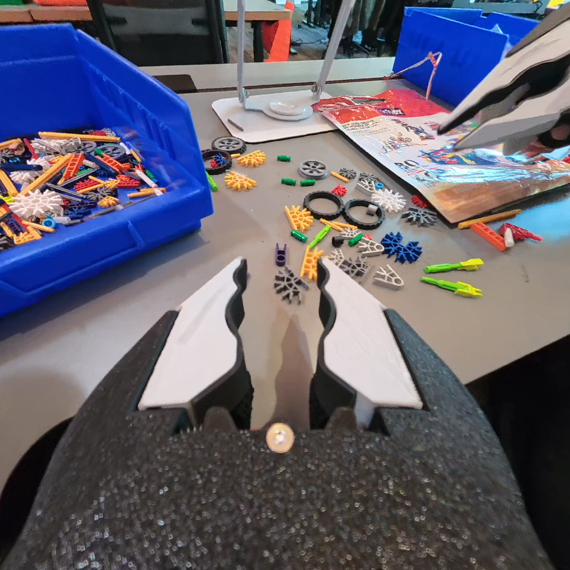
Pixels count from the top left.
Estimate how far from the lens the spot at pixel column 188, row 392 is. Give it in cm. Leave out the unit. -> 6.4
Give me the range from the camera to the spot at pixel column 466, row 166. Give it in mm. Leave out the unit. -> 303
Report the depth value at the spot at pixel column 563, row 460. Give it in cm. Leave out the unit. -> 16.7
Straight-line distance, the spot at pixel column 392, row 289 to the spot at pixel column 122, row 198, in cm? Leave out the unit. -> 28.4
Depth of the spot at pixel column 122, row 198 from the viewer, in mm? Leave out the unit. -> 253
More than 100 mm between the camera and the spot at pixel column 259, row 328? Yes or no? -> yes
